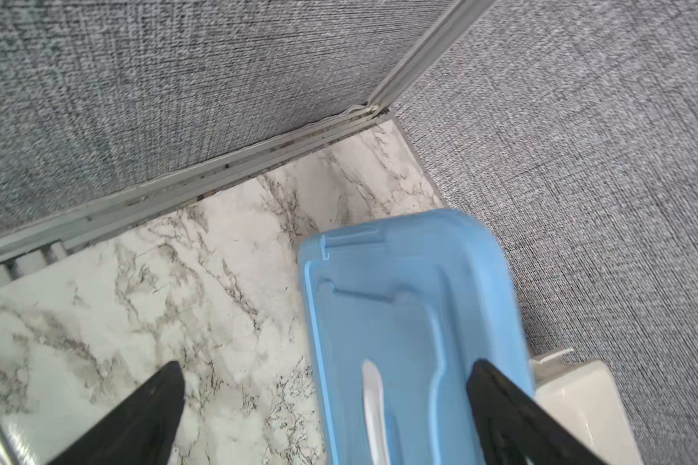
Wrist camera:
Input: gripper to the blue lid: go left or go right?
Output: Right!
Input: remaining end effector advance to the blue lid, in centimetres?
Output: 7.6cm or so.
